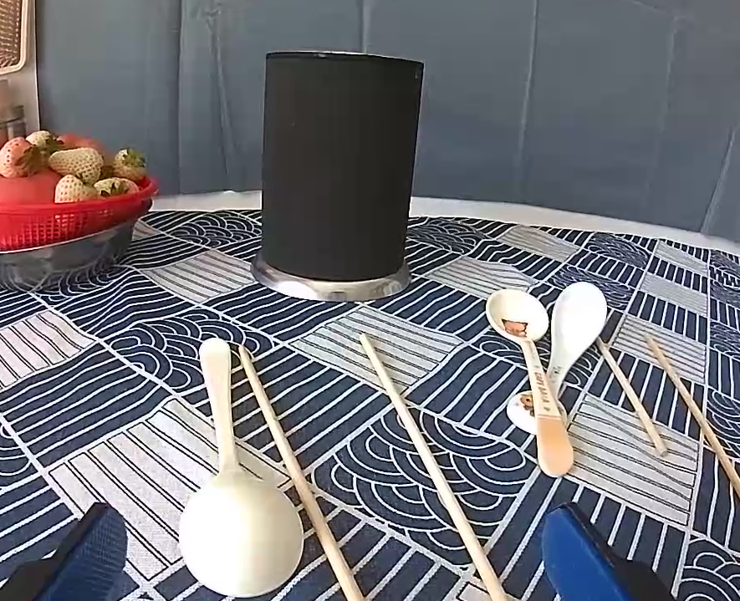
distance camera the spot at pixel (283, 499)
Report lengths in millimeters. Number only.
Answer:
162
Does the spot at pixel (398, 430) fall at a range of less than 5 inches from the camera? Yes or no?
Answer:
no
